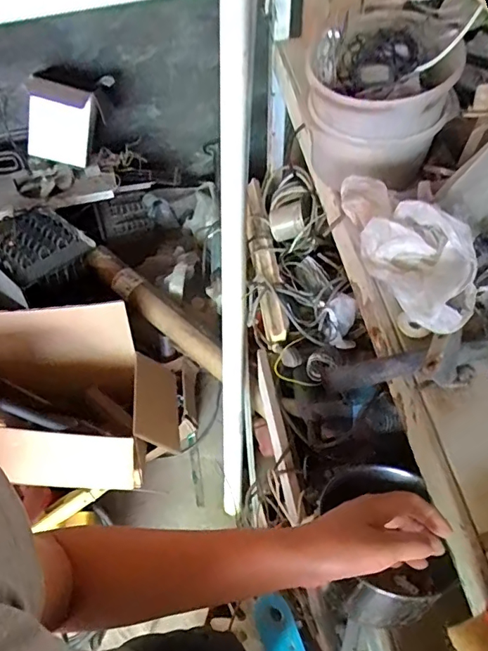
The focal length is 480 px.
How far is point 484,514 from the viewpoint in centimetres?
44.9

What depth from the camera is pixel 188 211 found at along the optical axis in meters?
1.815

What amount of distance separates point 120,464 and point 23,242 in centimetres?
64.5

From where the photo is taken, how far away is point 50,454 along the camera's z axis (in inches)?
43.45

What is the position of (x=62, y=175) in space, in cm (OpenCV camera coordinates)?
(-56.4, -45.0, 155.6)

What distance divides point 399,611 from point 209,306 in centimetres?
98.2

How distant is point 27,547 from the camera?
0.811 ft

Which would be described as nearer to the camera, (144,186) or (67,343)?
(67,343)

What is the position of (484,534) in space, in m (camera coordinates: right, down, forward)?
(0.224, 0.197, 0.438)

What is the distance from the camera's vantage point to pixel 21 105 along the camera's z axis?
1497 millimetres

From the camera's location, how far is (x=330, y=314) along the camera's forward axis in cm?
90.6

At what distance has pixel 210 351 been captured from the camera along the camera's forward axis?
130.1 cm

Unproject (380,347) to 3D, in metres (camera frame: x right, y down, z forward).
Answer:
(0.166, 0.031, 0.605)

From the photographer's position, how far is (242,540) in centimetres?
36.6

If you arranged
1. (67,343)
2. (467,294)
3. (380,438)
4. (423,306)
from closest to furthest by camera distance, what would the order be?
(423,306)
(467,294)
(380,438)
(67,343)

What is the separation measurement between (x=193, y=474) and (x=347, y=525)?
103.6 cm

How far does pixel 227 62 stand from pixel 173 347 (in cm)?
79.1

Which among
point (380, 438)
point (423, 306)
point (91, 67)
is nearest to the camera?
point (423, 306)

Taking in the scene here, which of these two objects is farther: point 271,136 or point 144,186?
point 144,186

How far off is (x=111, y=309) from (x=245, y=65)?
61.8 cm

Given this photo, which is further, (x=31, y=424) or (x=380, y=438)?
(x=31, y=424)

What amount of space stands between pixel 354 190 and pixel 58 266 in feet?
3.107

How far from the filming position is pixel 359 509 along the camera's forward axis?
0.386 m
